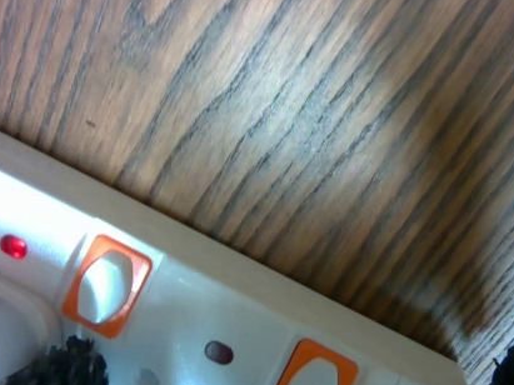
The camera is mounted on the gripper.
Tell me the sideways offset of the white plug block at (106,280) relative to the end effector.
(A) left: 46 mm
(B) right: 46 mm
A
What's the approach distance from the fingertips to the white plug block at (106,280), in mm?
7 mm
